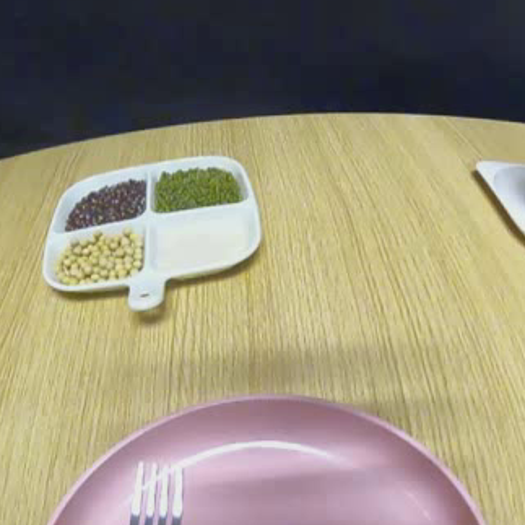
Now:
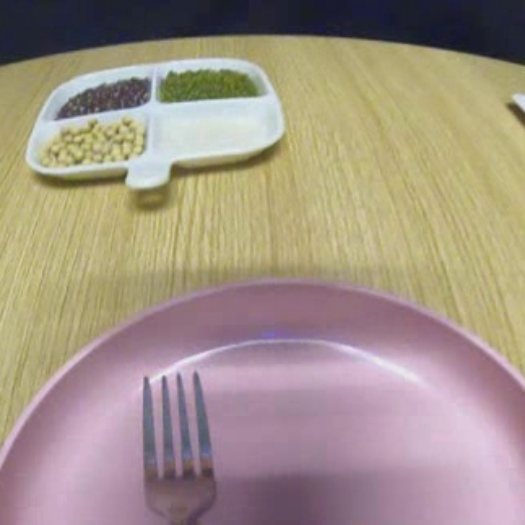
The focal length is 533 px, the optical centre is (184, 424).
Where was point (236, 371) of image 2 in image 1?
[215, 466]
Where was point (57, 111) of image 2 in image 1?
[66, 219]
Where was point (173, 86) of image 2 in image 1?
[166, 191]
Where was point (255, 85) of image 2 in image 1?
[238, 186]
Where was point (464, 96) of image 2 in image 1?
[430, 170]
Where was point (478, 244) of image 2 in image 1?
[428, 334]
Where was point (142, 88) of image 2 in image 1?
[139, 193]
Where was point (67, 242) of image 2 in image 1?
[83, 353]
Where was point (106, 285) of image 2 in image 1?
[116, 392]
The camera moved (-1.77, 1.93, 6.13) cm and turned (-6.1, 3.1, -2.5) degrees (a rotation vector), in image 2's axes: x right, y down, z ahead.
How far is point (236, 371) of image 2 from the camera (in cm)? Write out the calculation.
Match in image 1: (215, 466)
Lens distortion: too large to triangulate
Depth by eye ~ 20.3 cm
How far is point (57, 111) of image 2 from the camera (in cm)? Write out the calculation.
Match in image 1: (66, 219)
Lens distortion: too large to triangulate
Depth by eye ~ 31.9 cm
